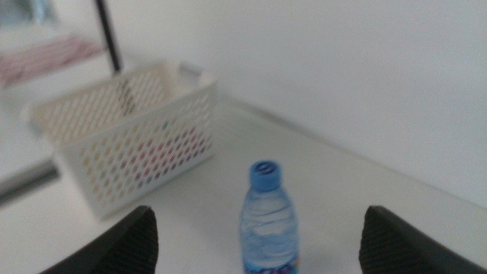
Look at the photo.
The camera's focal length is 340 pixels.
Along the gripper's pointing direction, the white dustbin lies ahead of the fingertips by 36.2 centimetres.
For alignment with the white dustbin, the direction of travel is left.
